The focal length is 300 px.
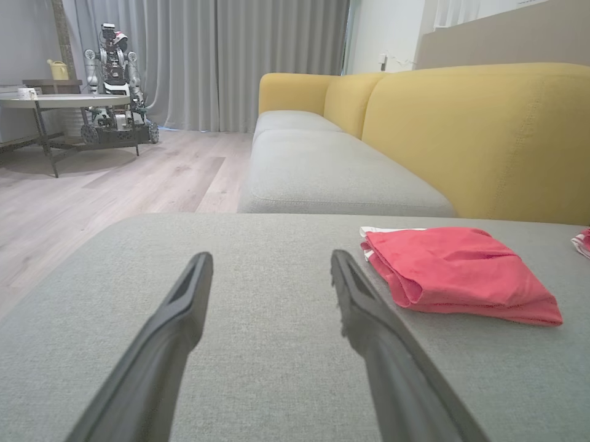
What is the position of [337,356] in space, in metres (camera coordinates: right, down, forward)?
(0.038, 0.122, 0.276)

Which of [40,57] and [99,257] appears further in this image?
[40,57]

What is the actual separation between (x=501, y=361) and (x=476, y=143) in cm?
67.0

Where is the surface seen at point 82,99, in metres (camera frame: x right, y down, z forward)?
(-1.360, -0.780, 1.767)

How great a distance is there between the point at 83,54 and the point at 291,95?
2326 mm

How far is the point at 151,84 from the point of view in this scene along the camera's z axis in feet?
11.490

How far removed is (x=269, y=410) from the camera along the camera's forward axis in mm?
233

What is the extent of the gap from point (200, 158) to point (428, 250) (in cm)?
230.0

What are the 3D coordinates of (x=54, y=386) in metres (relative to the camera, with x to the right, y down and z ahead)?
(-0.198, 0.138, 0.228)

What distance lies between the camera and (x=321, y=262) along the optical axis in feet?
1.321

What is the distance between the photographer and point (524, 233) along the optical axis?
545 millimetres

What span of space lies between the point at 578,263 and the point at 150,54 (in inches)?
163.95

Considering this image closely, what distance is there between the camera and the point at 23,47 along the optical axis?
7.548ft

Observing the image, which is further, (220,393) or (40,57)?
(40,57)

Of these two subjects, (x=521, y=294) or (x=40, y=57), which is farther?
(x=40, y=57)

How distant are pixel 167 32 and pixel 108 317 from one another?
400.0cm

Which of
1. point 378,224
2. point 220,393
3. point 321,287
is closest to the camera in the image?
point 220,393

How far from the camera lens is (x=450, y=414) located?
55 mm

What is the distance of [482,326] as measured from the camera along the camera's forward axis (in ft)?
1.059

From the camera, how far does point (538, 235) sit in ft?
1.771

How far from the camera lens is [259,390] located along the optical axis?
0.800 ft

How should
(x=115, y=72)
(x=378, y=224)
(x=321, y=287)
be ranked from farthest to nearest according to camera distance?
(x=115, y=72)
(x=378, y=224)
(x=321, y=287)

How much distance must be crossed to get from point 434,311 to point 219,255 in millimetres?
265
